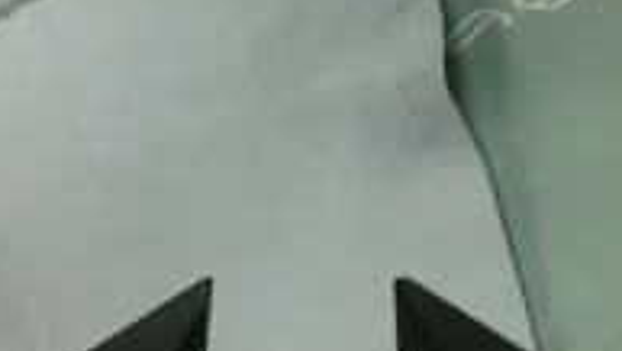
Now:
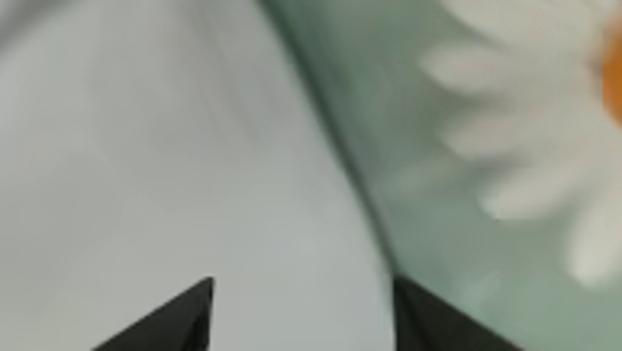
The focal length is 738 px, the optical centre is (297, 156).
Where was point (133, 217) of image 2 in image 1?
[281, 312]
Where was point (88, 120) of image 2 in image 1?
[262, 218]
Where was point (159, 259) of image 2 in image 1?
out of view
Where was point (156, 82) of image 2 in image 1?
[346, 204]
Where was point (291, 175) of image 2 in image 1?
hidden
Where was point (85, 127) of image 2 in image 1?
[256, 223]
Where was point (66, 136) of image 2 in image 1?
[233, 226]
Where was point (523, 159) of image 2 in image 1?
out of view
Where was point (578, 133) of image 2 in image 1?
out of view
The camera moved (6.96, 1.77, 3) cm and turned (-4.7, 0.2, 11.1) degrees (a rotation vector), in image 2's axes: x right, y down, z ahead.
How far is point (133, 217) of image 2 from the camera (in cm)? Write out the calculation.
Match in image 1: (281, 312)
Lens distortion: small
With the camera's turn undone = (281, 312) rotated by (4.7, -0.2, -11.1) degrees = (303, 250)
Shift in x = 303 − 133 = 170 px
Pixels from centre = 303 − 297 = 6 px
Depth = (focal length × move right − pixels from centre × move ahead) / shift = (738 × 6.96 − 6 × 3) / 170 = (5136.48 − 18) / 170 = 5118.48 / 170 = 30.1 cm
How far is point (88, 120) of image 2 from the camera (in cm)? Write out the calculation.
Match in image 1: (262, 218)
Lens distortion: small
With the camera's turn undone = (262, 218) rotated by (4.7, -0.2, -11.1) degrees = (266, 163)
Shift in x = 266 − 88 = 178 px
Pixels from centre = 266 − 297 = -31 px
Depth = (focal length × move right − pixels from centre × move ahead) / shift = (738 × 6.96 − (-31) × 3) / 178 = (5136.48 − (-93)) / 178 = 5229.48 / 178 = 29.4 cm
